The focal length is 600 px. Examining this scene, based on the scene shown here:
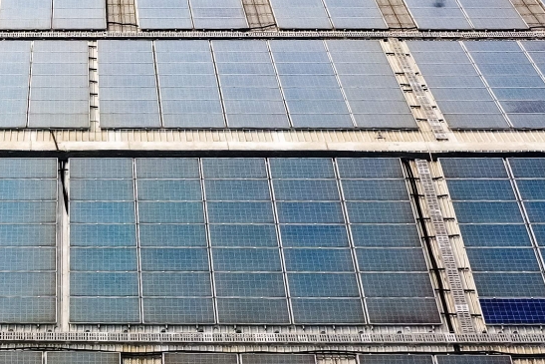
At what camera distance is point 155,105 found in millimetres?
27091

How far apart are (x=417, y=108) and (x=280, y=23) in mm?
8732

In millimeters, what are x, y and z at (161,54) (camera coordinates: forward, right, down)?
(29678, -5444, -6204)

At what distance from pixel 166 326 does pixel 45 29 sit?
17584 millimetres

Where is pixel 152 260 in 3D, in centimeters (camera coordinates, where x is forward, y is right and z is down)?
(2198, -445, 293)

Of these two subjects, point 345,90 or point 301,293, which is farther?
point 345,90

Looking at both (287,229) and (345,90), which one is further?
(345,90)

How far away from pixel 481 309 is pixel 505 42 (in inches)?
644

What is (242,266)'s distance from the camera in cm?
2241

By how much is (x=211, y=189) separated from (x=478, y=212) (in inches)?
426

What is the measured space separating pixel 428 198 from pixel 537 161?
5363mm

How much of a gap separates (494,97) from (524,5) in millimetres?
9297

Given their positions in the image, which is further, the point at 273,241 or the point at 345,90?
the point at 345,90

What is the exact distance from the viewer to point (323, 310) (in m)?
21.9

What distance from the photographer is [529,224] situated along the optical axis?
82.0ft

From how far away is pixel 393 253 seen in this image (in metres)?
23.7

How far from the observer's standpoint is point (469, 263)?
23.8 metres

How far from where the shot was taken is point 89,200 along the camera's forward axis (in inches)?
911

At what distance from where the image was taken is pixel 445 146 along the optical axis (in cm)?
2754

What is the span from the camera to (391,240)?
947 inches

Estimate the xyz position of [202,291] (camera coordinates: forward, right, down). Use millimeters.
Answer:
(21648, -2551, 4002)
